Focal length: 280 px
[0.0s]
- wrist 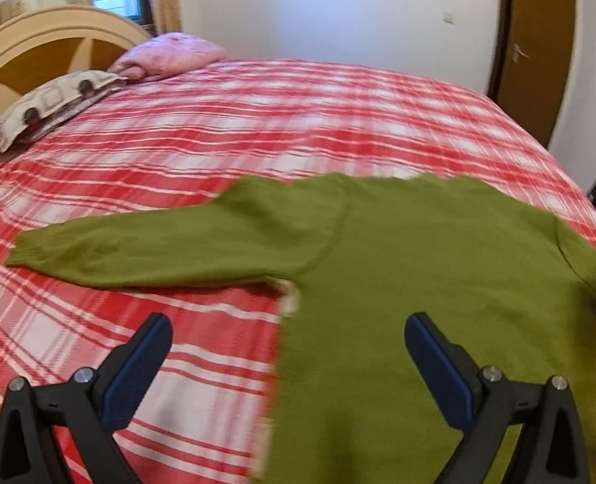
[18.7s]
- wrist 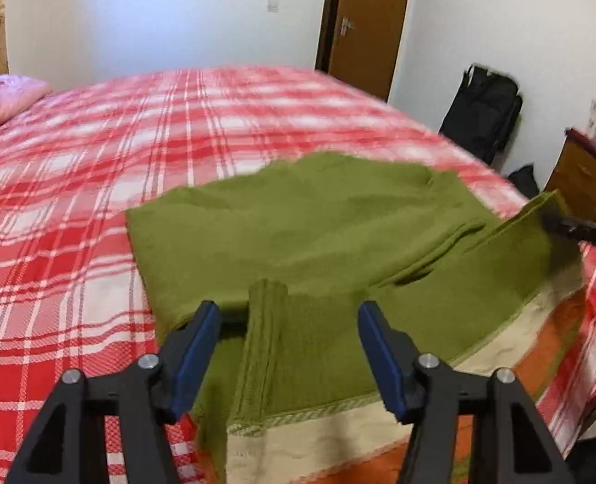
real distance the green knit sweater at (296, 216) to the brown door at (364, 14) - 251.2 cm
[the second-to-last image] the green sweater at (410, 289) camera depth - 24.4 cm
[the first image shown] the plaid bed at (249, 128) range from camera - 53.2 cm
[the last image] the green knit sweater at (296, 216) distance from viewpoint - 27.1 cm
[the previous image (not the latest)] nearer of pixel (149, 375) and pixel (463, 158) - pixel (149, 375)
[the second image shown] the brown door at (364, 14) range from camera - 177.2 cm
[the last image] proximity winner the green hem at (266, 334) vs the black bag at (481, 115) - the green hem
